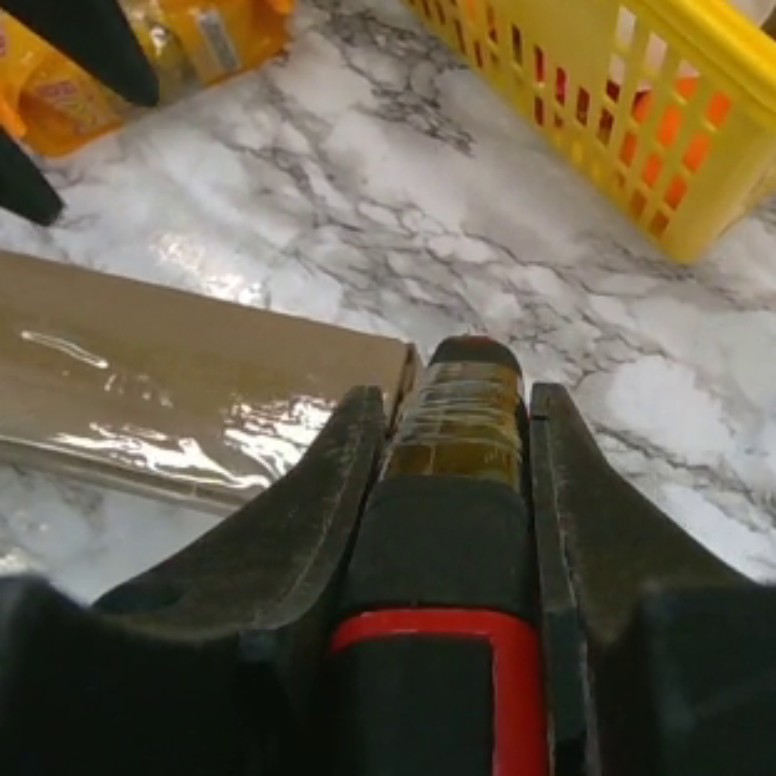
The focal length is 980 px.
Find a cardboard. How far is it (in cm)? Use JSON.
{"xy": [140, 386], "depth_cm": 30.4}
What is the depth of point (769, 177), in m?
0.417
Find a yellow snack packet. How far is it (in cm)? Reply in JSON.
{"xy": [207, 6], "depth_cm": 50.1}
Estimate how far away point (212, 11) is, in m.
0.503
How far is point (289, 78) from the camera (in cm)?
55.8
